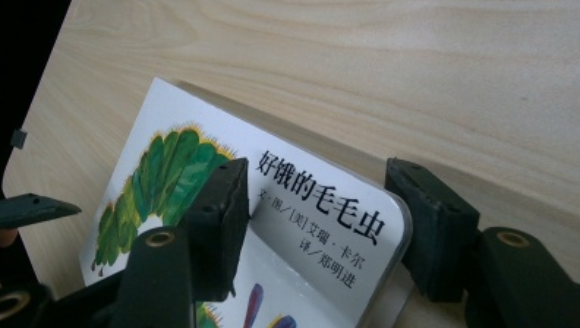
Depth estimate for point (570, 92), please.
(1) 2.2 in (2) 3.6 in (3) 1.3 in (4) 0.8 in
2
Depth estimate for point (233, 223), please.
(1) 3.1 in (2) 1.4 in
1
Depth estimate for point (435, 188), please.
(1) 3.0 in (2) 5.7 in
1
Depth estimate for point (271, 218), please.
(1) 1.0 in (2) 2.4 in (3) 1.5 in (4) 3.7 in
4
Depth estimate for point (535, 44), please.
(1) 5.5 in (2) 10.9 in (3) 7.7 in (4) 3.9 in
4
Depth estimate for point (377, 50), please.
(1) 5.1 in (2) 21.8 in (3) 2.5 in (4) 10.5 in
1
